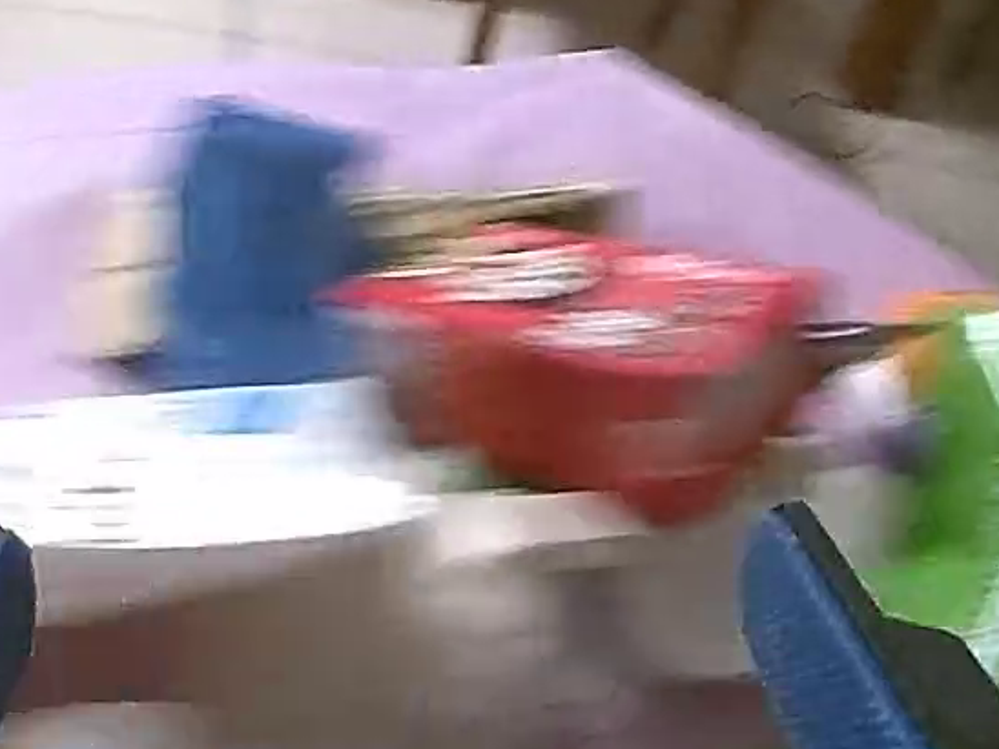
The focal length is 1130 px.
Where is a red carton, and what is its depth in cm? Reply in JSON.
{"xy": [618, 369], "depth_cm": 18.5}
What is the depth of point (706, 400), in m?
0.185
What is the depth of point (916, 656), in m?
0.084
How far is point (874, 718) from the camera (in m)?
0.080
